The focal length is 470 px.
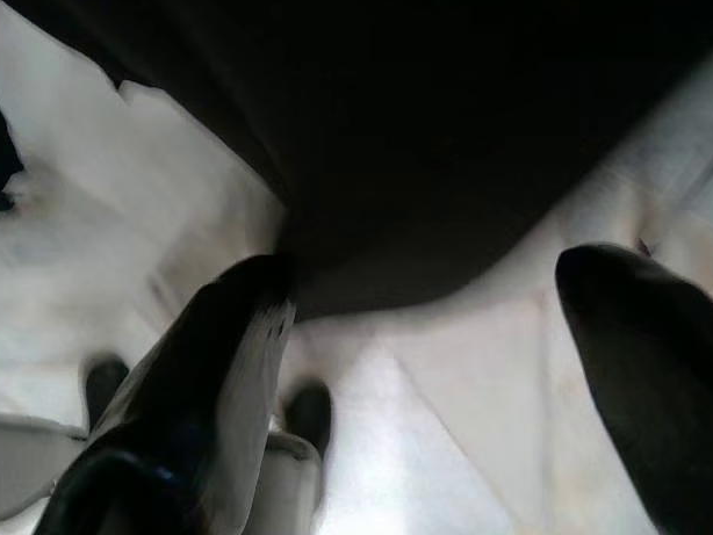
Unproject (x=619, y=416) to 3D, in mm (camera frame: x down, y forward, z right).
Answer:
(24, 76, 43)

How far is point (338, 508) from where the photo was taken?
2.056 feet

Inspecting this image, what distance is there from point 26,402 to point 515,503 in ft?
2.171

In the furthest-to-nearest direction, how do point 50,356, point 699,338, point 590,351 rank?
point 50,356 > point 590,351 > point 699,338

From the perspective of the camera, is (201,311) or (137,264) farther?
(137,264)

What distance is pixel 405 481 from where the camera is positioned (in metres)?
0.634

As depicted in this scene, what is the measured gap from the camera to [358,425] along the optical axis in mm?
622

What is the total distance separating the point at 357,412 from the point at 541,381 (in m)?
0.255

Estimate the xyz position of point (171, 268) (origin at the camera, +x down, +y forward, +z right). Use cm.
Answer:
(0.1, 59.7, -23.8)

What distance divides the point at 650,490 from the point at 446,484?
0.637 meters

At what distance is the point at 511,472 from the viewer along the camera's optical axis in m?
0.647

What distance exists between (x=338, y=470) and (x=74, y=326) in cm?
38.8

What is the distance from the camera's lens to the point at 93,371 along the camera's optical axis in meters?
0.594

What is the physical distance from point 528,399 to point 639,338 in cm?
62.5

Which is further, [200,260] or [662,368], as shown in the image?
[200,260]

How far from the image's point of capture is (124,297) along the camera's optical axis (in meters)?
0.595

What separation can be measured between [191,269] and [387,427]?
33.1cm

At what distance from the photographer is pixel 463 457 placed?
0.641 m

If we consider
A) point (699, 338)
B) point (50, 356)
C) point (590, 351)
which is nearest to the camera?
point (699, 338)

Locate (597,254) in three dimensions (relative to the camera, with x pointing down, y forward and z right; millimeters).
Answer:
(-2, 86, 45)

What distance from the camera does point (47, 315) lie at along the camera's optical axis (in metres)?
0.589

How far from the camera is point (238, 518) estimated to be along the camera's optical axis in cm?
6.3
